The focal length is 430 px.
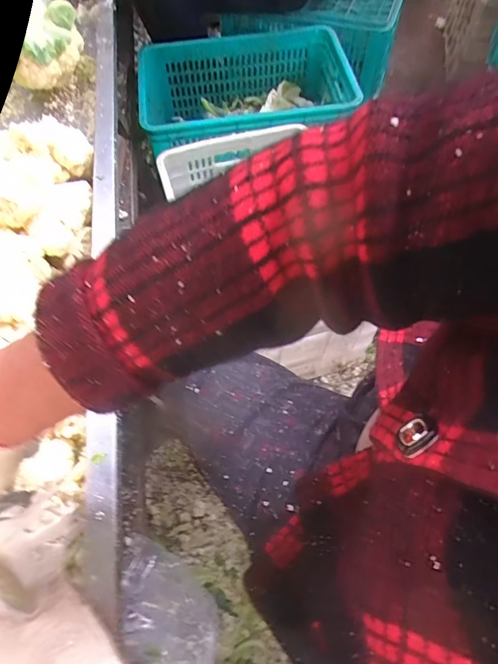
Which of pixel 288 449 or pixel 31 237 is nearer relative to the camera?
pixel 288 449

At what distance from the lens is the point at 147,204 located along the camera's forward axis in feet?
4.02

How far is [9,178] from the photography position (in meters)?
0.62

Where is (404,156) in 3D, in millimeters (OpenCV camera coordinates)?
(62, -69, 168)

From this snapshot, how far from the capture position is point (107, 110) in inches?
29.04

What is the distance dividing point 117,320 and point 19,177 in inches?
21.17

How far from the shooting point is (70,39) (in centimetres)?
80.9

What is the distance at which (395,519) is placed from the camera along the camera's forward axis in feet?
0.71

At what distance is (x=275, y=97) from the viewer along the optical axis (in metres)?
1.24

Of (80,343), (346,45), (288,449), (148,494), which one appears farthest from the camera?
(346,45)

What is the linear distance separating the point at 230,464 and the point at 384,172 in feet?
1.22

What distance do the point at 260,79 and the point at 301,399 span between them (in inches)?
45.08

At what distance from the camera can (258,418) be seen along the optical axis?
478 mm

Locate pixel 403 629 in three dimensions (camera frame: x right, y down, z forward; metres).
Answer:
(0.073, 0.142, 0.203)

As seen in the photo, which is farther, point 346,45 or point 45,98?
point 346,45

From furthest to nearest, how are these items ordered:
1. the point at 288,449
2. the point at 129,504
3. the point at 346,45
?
the point at 346,45 → the point at 129,504 → the point at 288,449

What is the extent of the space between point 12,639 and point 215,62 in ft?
4.38

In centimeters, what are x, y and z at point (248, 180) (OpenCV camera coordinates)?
(0.0, -7.0, 19.8)

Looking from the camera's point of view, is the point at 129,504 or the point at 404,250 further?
the point at 129,504

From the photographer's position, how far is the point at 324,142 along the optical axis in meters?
0.19

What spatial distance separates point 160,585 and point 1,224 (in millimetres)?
550

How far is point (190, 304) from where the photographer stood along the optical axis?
8.08 inches

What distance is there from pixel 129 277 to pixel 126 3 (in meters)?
1.37
